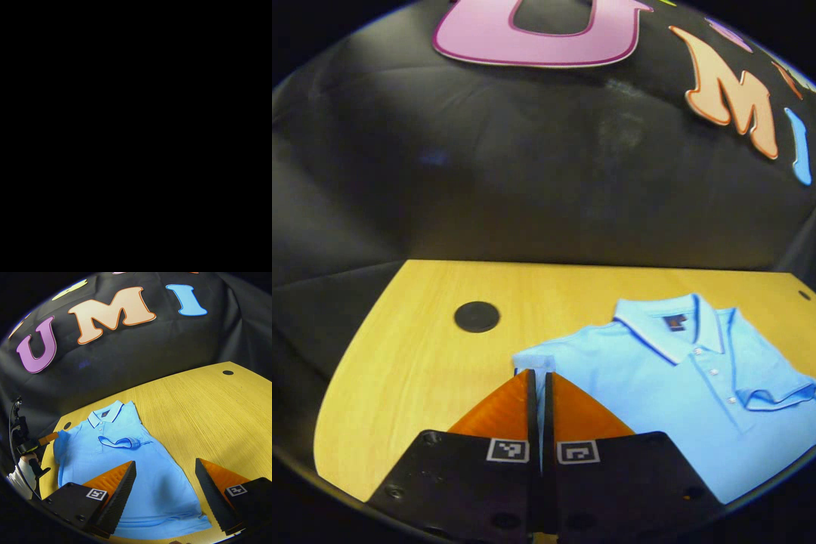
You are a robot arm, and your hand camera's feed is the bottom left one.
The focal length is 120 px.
For this image, determine the depth of the light blue shirt at (153, 478). [cm] Number only.

21.5

Pick the farther one: the wooden desk at (243, 423) or pixel (63, 416).

pixel (63, 416)

When you look at this picture and think about how far things are from the camera, which would you say is nearer, pixel (95, 434) or pixel (224, 489)?

pixel (224, 489)

Tell me the distance from the viewpoint to pixel (151, 326). [cm] Number only.

41.7

Need depth of pixel (157, 427) from the camera. [cm] Number only.

33.1

Depth estimate for pixel (153, 339), please. [cm] Number only.

45.5

